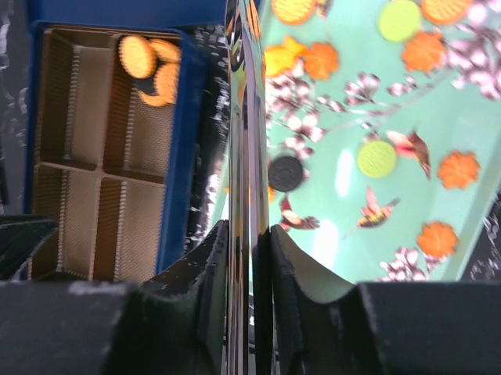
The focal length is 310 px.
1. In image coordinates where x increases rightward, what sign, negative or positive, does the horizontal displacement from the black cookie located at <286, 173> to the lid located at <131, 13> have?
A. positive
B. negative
B
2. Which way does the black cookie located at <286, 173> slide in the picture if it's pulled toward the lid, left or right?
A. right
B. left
B
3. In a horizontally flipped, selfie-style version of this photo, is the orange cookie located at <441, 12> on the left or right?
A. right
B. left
B
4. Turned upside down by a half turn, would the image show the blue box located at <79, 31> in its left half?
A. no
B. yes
A
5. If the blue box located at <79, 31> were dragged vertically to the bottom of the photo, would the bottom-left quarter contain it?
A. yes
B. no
A
